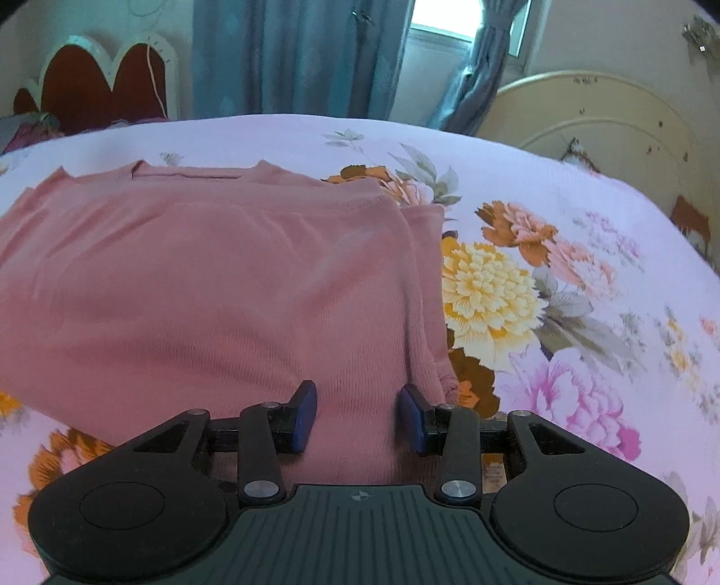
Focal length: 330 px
Okay, point x=434, y=150 versus point x=182, y=78: which one's closer to the camera?
Answer:
point x=434, y=150
For this image, determine the depth of the pale pink floral sheet at pixel x=563, y=288.
Answer:
10.0 inches
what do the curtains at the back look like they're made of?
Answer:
some kind of woven fabric
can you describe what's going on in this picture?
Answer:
a folded pink garment is lying on a bed with a pale floral sheet, and a black two-fingered gripper reaches in from the bottom with its jaws open near the fabric. behind the bed there are blue-grey curtains by a window, plus a couple of cream-edged headboard-like pieces against the walls.
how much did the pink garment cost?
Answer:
can't tell from the photo
Give me the range from the camera to the cream headboard at pixel x=599, y=122.
Answer:
39.2 inches
Check whether the distance from the camera to point x=112, y=356 is below 10 inches. (Y/N)
Answer:
Y
